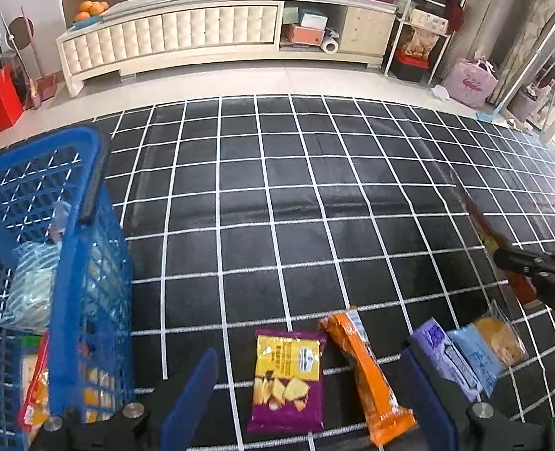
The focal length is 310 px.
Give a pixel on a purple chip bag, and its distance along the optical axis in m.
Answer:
(286, 386), 0.192 m

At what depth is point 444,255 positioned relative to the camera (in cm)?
27.9

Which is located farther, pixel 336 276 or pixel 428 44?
pixel 428 44

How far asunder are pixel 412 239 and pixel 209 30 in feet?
4.787

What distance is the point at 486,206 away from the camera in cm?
33.1

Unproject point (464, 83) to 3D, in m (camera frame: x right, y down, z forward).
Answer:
(1.036, -0.869, 1.373)

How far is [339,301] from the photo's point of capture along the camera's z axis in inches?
9.62

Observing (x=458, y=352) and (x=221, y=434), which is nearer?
(x=221, y=434)

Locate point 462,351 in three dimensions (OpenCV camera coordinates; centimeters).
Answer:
(15.4, 10.1, 20.3)

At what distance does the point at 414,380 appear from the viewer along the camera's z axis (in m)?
0.084

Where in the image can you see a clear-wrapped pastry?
(497, 337)

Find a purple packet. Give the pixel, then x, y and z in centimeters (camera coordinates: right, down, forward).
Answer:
[445,356], at (13.1, 10.0, 19.5)

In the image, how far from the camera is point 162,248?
0.267 m

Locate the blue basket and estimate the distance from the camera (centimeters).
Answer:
(93, 212), 13.3 centimeters

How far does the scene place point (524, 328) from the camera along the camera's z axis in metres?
0.229

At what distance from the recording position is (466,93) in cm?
140.6

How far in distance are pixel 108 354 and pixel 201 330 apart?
85mm

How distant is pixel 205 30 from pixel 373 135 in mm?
1300

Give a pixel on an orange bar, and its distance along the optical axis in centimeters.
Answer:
(368, 381), 17.6 centimeters

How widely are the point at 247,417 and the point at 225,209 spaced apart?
0.622 feet

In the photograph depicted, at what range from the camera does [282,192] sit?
1.029ft

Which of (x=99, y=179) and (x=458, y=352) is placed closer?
(x=99, y=179)
